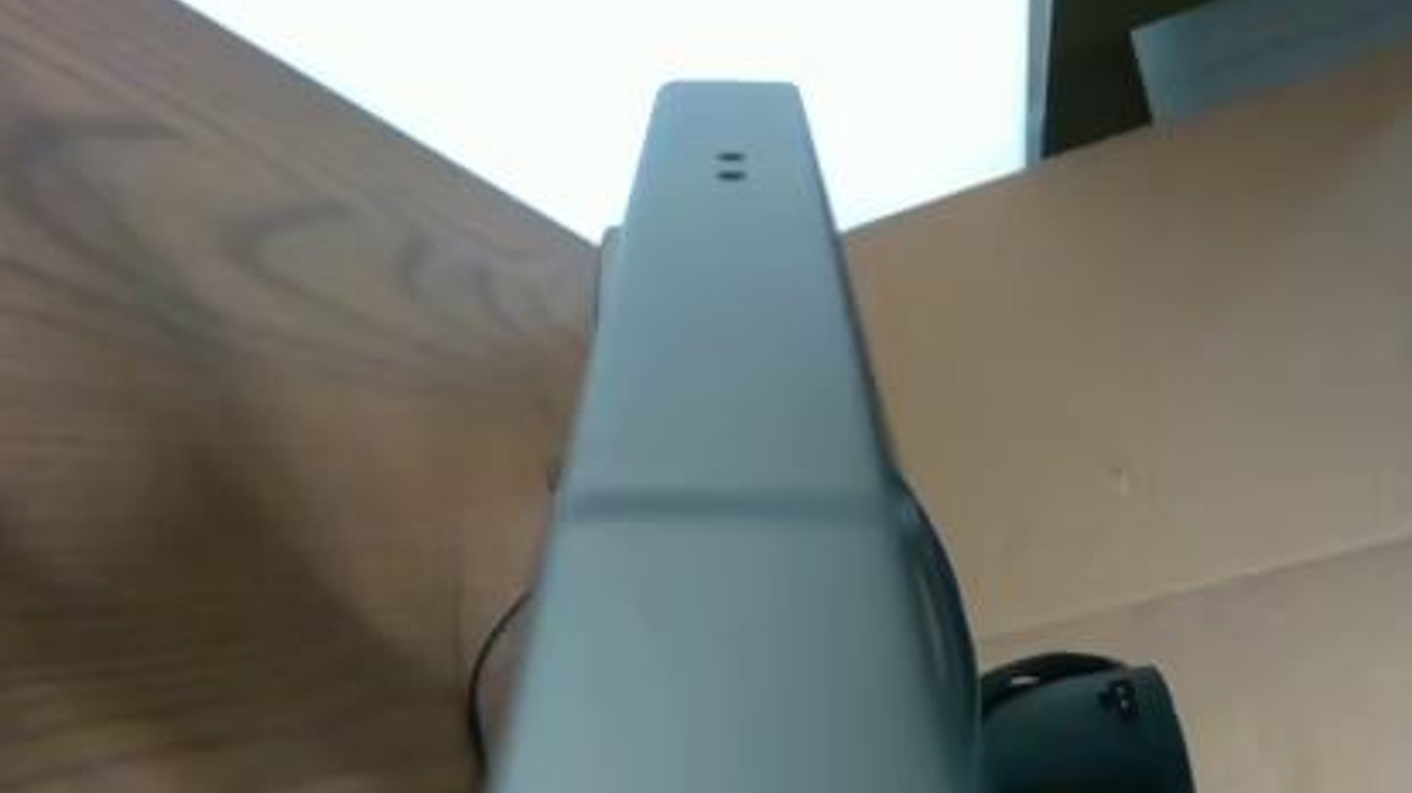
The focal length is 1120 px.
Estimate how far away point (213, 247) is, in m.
0.436
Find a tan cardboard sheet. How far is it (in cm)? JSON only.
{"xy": [1253, 336], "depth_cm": 97.8}
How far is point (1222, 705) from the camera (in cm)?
100.3
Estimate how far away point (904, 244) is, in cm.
105.8
